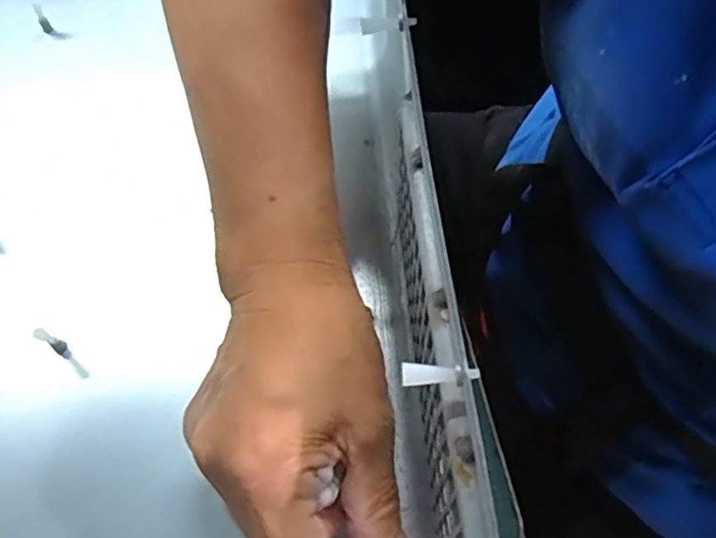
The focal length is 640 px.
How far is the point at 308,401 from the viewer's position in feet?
0.650

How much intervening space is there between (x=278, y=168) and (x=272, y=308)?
0.050 meters

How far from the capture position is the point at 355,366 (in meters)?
0.214

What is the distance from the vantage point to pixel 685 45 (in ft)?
0.648

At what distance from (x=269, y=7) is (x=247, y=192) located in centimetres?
6.5

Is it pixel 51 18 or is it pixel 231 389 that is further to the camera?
pixel 51 18

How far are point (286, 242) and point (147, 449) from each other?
0.125 m

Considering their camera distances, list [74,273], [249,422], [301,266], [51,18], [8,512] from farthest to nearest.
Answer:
[51,18] → [74,273] → [8,512] → [301,266] → [249,422]

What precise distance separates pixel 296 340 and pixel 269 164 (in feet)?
0.209

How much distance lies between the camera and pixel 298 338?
0.210m

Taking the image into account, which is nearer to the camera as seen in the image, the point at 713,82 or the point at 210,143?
the point at 713,82

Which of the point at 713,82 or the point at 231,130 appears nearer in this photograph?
the point at 713,82

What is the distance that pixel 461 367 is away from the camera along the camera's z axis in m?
0.166

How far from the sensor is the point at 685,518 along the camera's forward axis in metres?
0.369

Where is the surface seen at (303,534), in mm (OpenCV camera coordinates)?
(-16, 79, 191)

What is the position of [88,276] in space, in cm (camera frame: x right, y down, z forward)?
(-14.0, 0.4, 33.4)

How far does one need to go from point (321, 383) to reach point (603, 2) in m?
0.158

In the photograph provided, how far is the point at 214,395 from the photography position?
0.214 metres

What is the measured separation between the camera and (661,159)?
8.64 inches

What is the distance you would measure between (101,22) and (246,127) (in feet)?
0.746

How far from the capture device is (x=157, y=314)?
32.7cm

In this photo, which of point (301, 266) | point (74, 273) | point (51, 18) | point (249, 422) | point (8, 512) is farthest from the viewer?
point (51, 18)

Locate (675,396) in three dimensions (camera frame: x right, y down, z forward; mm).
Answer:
(160, 64, 324)
